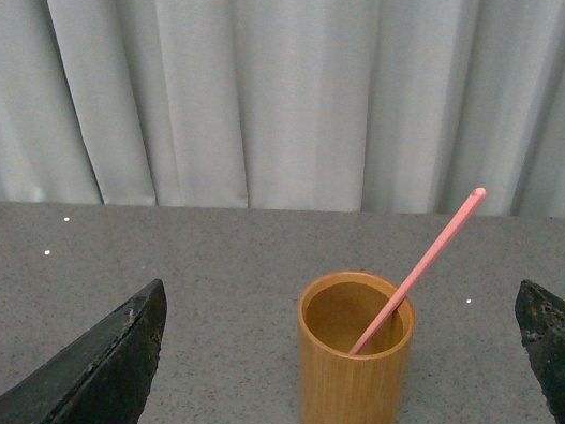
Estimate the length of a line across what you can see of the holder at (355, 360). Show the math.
Physical size: about 7.4 cm
Edges: (299, 359), (407, 359)
Apparent size = 407 - 299 = 108 px
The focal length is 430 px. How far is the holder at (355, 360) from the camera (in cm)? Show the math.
Distance = focal length * physical size / apparent size = 430 * 7.4 / 108 = 29.5 cm
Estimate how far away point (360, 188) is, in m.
0.644
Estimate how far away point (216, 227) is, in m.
0.602
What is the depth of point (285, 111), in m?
0.578
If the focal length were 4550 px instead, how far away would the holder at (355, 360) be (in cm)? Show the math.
Distance = focal length * physical size / apparent size = 4550 * 7.4 / 108 = 311.8 cm
